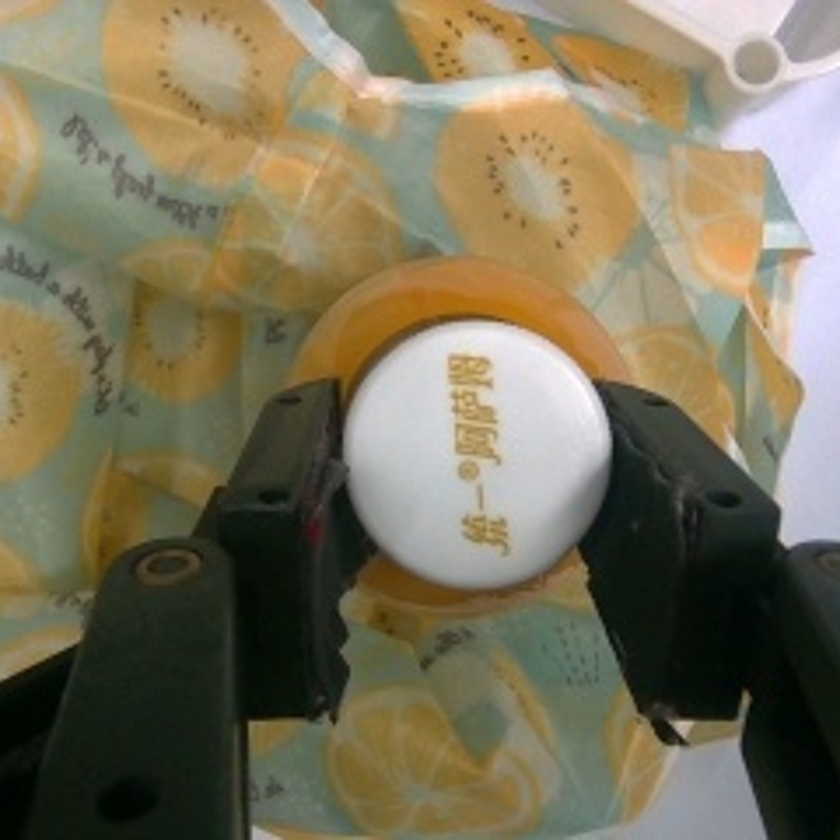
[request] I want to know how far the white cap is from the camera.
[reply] 9.2 cm
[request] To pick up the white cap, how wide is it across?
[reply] 3.2 cm
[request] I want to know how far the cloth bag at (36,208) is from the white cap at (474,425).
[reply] 12.3 cm
